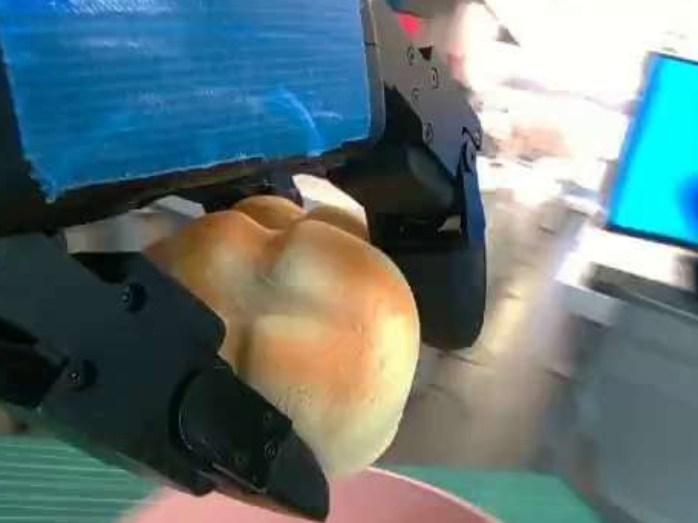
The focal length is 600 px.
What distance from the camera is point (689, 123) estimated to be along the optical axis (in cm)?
116.1

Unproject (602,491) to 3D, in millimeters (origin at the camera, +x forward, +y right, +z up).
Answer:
(1042, 444, -403)

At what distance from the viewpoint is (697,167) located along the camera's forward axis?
1.173 m

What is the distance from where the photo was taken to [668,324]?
959 mm

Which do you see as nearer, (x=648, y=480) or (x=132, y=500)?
(x=132, y=500)

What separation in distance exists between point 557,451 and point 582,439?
0.162 feet

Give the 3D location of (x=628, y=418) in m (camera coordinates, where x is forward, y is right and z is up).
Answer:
(1.002, 0.473, -0.265)

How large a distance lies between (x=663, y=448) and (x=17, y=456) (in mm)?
977

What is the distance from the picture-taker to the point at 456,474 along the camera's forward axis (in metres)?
0.494

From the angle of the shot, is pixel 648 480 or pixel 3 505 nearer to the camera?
pixel 3 505

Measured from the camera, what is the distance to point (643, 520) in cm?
103.4

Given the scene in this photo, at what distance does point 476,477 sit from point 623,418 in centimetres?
62.9

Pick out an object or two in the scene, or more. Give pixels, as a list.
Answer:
- roll (288, 331)

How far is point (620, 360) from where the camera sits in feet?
3.247

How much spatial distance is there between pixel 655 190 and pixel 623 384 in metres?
0.440

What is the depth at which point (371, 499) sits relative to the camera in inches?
11.61

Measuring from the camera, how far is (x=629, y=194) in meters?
1.211
